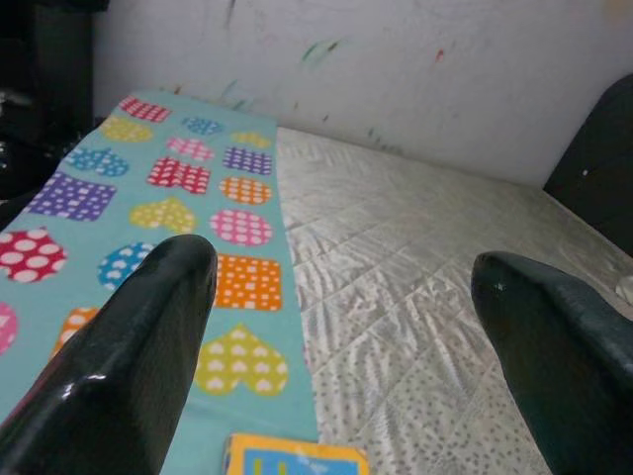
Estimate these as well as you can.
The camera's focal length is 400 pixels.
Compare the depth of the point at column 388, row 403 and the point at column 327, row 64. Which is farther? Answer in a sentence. When the point at column 388, row 403 and the point at column 327, row 64 are compared by camera distance, the farther is the point at column 327, row 64.
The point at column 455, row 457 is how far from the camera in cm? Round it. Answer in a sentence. The range from the camera to the point at column 455, row 457 is 52 cm.
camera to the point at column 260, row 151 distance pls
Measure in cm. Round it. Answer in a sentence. The z-distance from the camera to the point at column 260, row 151 is 118 cm.
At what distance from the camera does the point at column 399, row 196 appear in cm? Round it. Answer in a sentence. The camera is separated from the point at column 399, row 196 by 123 cm.
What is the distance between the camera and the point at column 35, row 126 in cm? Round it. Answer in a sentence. Looking through the camera, the point at column 35, row 126 is about 105 cm away.
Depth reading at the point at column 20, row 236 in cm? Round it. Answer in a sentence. The point at column 20, row 236 has a depth from the camera of 63 cm.
